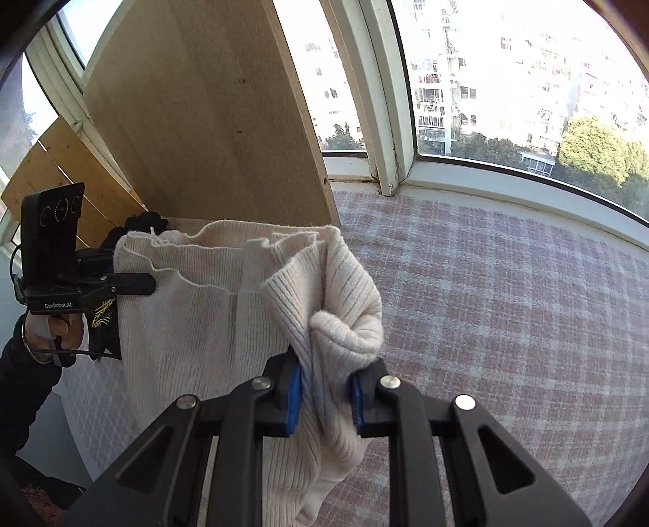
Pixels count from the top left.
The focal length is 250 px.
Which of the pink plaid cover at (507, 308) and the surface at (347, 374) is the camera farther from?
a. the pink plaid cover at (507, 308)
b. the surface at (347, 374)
a. the pink plaid cover at (507, 308)
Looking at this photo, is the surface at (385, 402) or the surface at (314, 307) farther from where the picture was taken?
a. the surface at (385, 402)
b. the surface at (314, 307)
b. the surface at (314, 307)
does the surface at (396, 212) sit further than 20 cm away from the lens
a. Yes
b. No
a. Yes
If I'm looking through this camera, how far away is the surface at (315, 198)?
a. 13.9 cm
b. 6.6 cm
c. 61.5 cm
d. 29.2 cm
d. 29.2 cm
